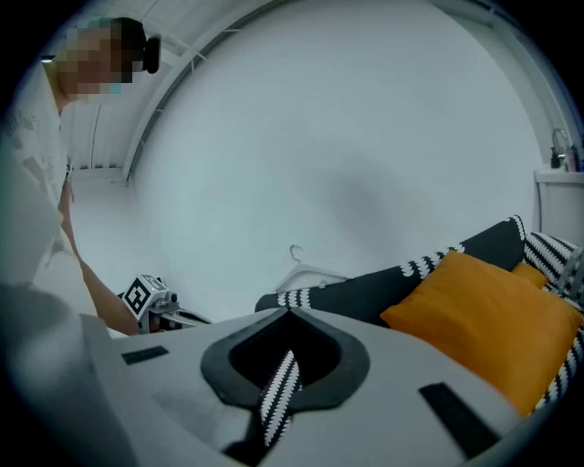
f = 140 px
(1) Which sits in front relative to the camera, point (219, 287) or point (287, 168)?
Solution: point (287, 168)
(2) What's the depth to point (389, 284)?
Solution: 43.9 cm
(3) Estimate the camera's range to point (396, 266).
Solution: 45.9 cm
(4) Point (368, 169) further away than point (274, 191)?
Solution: no
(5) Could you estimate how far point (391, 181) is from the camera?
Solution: 42.0 cm
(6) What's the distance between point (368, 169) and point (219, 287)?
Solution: 100.5 cm
